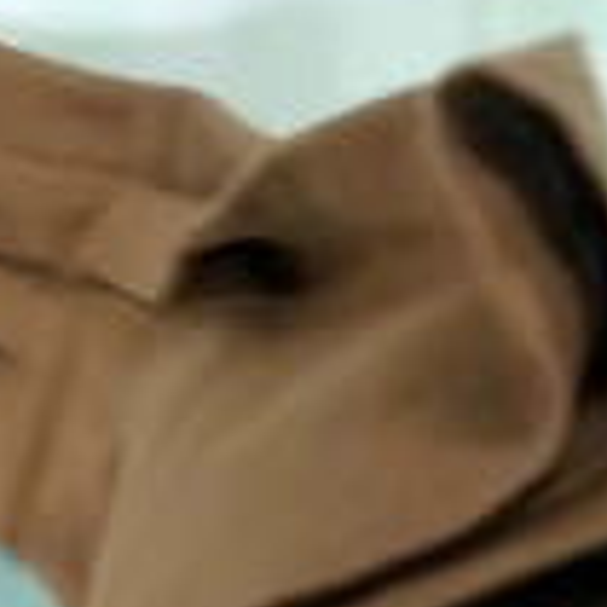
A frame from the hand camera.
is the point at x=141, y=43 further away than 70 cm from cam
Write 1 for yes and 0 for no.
0
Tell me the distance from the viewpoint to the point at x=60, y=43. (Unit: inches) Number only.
18.7
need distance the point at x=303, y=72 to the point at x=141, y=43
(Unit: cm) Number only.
6.4
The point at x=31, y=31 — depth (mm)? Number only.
480
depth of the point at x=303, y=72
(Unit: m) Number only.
0.430
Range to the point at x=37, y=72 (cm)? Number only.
44.9
